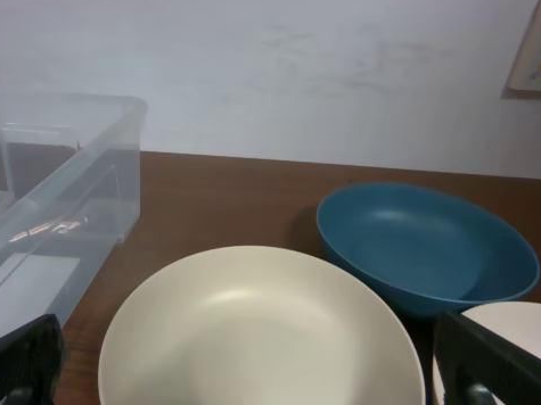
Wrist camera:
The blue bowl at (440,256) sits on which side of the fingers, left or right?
right
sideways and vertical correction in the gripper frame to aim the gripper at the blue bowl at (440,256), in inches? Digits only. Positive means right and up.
[8.6, -6.1]
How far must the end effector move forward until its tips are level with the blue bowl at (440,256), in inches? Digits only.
10.7
